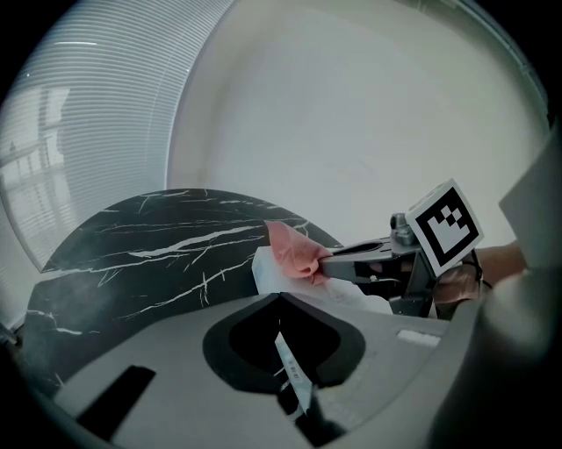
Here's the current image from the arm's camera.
the spot at pixel (180, 183) rearward offset from the spot at pixel (203, 295) - 74 centimeters
the spot at pixel (382, 166) rearward offset from the cloth at pixel (292, 249) - 39 centimeters
the spot at pixel (385, 144) rearward offset from the spot at pixel (188, 286) - 37 centimeters
the spot at pixel (354, 155) rearward offset from the spot at pixel (236, 208) - 21 centimeters
distance the cloth at pixel (292, 249) to the spot at pixel (382, 166) - 75 centimeters
real distance the spot at pixel (188, 286) to the spot at pixel (385, 144) - 95 centimeters
